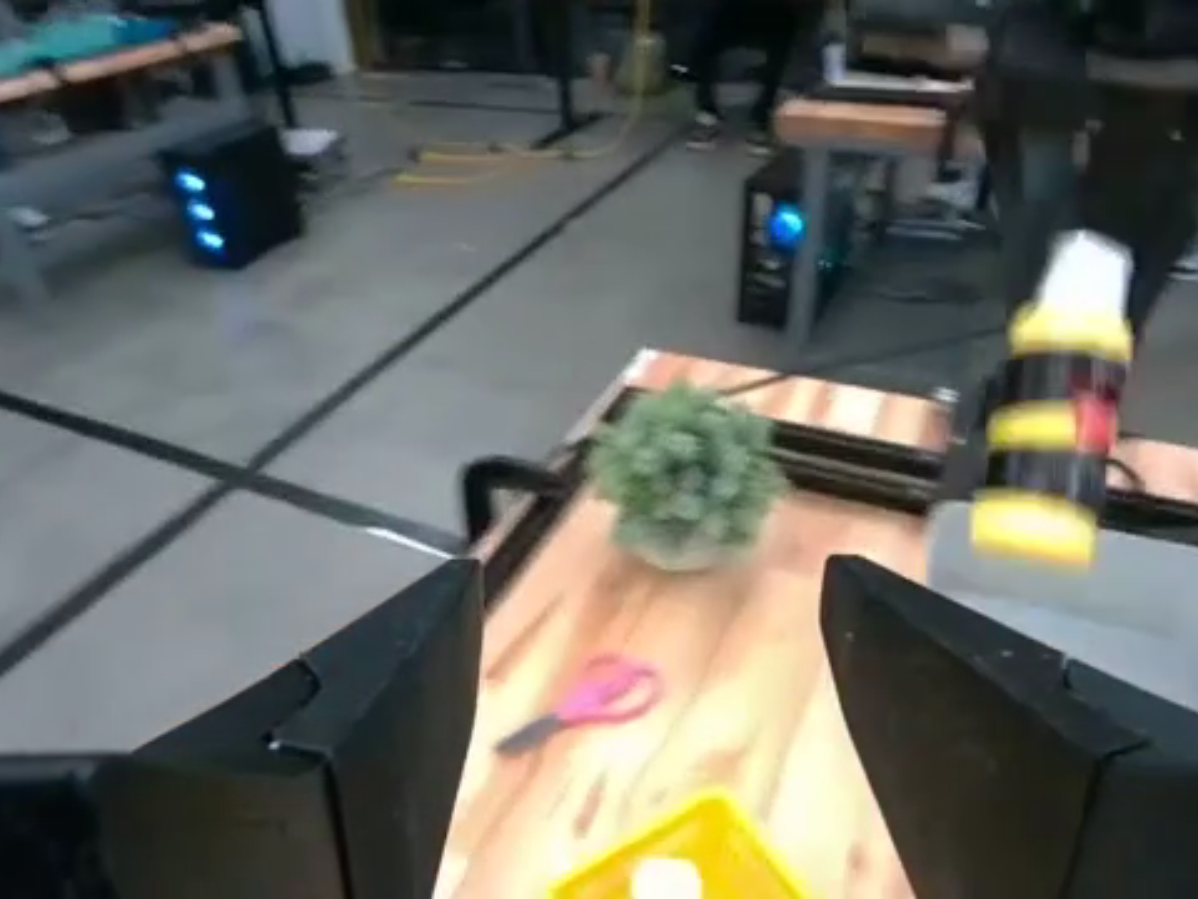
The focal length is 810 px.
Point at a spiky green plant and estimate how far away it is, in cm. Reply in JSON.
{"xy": [690, 468], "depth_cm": 57.6}
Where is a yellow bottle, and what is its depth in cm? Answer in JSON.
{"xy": [1049, 398], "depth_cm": 23.6}
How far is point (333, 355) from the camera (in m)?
2.87
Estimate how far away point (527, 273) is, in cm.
331.1
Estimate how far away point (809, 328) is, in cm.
238.2
